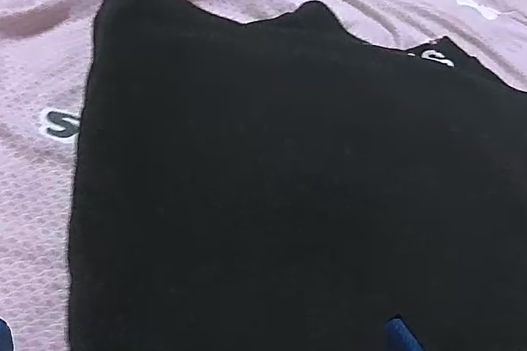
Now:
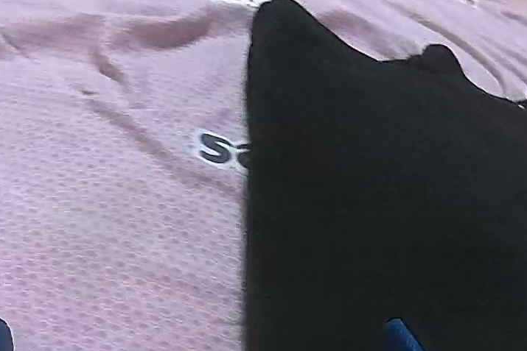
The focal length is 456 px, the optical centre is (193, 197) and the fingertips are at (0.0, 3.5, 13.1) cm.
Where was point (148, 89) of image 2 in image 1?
[2, 77]
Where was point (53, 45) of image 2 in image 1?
out of view
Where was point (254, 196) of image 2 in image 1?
[82, 164]
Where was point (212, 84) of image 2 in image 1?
[66, 64]
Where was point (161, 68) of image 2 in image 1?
[16, 56]
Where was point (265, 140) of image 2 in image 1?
[99, 110]
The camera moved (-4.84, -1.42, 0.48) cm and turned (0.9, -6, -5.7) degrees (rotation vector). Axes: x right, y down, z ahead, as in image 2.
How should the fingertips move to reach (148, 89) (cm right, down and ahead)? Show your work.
Same point in image 1: (2, 77)
Lens distortion: too large to triangulate
Depth ≈ 23.1 cm
Right of the camera = (x - centre x) * depth / focal length = (148 - 193) * 23.1 / 456 = -2.3 cm
Down from the camera = (y - centre y) * depth / focal length = (89 - 197) * 23.1 / 456 = -5.5 cm
From the fingertips = (right, down, depth) - fingertips = (-2.3, -5.5, 23.1) - (0.0, 3.5, 13.1) = (-2.3, -9.0, 10.0) cm
Would closing now pinch that exact spot? no
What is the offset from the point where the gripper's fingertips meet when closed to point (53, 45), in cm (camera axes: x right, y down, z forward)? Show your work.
Same point in image 1: out of view, so can't triangulate
Depth ≈ 24.1 cm
Right of the camera ≈ -8.0 cm
Down from the camera ≈ -8.7 cm
From the fingertips = (right, down, depth) - fingertips = (-8.0, -8.7, 24.1) - (0.0, 3.5, 13.1) = (-8.0, -12.2, 11.0) cm
Would closing now pinch that exact spot? no
